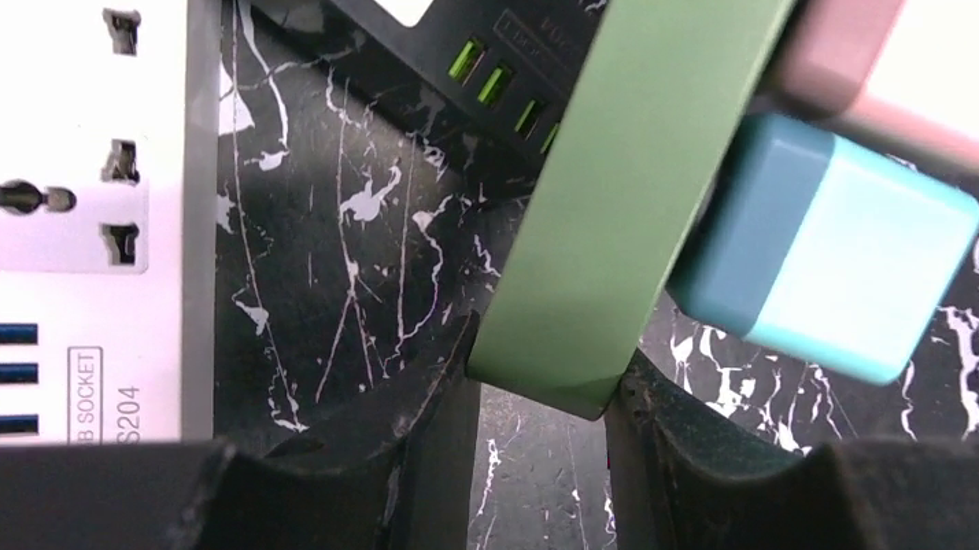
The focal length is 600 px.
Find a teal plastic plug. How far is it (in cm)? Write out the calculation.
Pixel: (823, 251)
Endpoints: (712, 203), (940, 304)
Span in pixels = √((940 - 712)² + (304 - 203)²) = 249 px
True span ≈ 4.5 cm
Depth = focal length × true span / span in pixels = 600 × 4.5 / 249 = 10.8 cm
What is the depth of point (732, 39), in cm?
9.5
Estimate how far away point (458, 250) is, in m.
0.195
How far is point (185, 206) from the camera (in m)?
0.146
